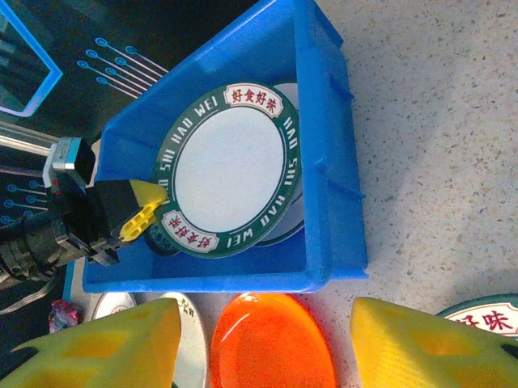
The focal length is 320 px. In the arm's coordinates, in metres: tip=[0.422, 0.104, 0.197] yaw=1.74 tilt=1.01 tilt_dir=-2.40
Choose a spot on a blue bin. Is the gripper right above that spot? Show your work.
Blue bin: at (283, 40)
Spot straight below the gripper: (434, 307)
Error right in the image ≈ -0.073 m
Error up in the image ≈ 0.242 m
Image right, in the arm's axes = (cos(yaw), sin(yaw)) = (cos(1.74), sin(1.74)) = (-0.168, 0.986)
Image up, in the arm's axes = (-sin(yaw), cos(yaw)) = (-0.986, -0.168)
Move = error right * image right + error up * image up = -0.073 * (-0.168, 0.986) + 0.242 * (-0.986, -0.168) = (-0.226, -0.113) m
Goal = tip + move = (0.422, 0.104) + (-0.226, -0.113) = (0.196, -0.009) m
Distance to move = sqrt((-0.226)^2 + (-0.113)^2) = 0.253 m
Lined up (within 0.02 m)? 0.253 >= 0.02, so no
